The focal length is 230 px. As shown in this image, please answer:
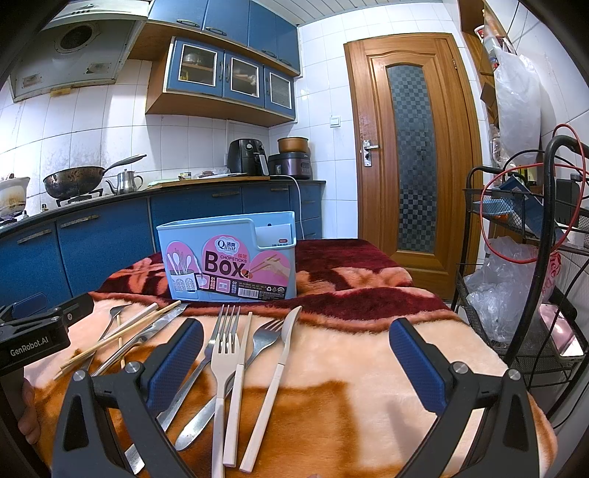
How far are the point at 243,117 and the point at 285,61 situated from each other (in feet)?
1.91

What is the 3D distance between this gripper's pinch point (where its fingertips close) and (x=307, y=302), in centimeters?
14.3

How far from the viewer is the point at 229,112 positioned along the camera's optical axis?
4.139 feet

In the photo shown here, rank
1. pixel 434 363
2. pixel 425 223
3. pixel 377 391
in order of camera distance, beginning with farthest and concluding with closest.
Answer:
pixel 425 223, pixel 377 391, pixel 434 363

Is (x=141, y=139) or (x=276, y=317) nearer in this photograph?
(x=276, y=317)

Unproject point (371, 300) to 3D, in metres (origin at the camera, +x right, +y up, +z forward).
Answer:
(0.093, -0.055, 0.261)

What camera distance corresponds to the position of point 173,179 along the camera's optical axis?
1.11 m

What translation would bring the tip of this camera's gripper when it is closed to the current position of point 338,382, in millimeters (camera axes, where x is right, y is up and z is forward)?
(31, -58, 18)

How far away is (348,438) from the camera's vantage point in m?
0.10

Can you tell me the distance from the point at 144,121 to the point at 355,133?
4.455 feet

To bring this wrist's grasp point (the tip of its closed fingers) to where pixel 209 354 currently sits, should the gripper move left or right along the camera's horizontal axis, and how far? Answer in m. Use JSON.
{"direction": "left", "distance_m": 0.079}

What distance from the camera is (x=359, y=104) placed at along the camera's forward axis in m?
1.21

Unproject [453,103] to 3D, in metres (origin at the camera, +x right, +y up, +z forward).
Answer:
(0.981, 0.944, 0.893)

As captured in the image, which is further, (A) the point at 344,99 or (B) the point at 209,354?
(A) the point at 344,99

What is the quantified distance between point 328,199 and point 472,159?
1.08m

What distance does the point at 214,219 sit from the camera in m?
0.31

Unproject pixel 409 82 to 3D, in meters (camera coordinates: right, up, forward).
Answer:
(0.740, 1.120, 0.993)

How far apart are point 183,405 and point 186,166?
145.3 cm

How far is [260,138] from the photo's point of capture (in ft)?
5.62

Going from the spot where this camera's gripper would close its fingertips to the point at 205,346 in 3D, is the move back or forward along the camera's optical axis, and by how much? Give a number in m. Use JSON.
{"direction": "forward", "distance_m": 0.064}

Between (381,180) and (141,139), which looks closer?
(141,139)

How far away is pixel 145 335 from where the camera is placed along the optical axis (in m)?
0.19

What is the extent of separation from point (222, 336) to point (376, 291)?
0.638 feet

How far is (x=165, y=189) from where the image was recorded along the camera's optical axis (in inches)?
28.80

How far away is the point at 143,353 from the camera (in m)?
0.17

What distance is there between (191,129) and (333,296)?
1.48 meters

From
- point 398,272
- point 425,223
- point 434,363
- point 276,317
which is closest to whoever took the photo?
point 434,363
